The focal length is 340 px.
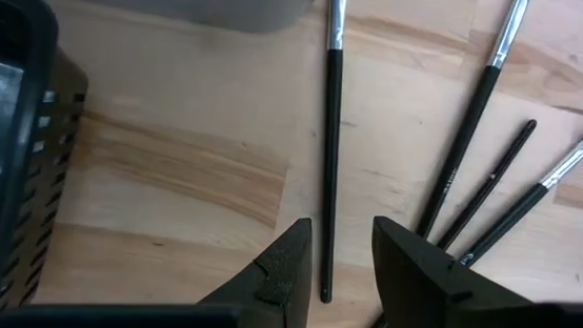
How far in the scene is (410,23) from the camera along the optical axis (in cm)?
13.7

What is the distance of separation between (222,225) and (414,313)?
0.288 feet

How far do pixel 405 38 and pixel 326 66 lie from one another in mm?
35

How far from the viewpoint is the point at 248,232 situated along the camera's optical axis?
0.14 metres

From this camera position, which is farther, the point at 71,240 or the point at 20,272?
the point at 71,240

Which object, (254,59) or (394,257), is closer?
(394,257)

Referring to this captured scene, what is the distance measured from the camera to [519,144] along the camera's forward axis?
147mm

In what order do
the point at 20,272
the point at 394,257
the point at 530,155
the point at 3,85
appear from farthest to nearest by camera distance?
the point at 530,155
the point at 3,85
the point at 20,272
the point at 394,257

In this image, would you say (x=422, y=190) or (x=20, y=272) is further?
(x=422, y=190)

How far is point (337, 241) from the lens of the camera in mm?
145

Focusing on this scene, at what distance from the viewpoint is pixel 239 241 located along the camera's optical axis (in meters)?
0.14

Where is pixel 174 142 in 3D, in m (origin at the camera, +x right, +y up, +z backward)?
(-0.045, 0.008, -0.134)

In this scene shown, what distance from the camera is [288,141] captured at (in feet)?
0.45

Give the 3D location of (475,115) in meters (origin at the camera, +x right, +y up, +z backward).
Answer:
(0.079, 0.021, -0.142)

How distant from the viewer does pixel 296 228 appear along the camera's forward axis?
95 mm

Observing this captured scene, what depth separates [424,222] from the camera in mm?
146

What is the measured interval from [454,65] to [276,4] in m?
0.08

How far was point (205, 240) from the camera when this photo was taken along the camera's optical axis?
14.0 cm

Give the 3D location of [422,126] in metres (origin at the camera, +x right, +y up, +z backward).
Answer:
(0.056, 0.016, -0.143)

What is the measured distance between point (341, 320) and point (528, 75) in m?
0.14

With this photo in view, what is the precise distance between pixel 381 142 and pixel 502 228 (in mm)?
71

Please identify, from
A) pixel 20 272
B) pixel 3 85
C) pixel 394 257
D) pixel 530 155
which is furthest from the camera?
pixel 530 155

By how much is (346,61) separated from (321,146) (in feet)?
0.12
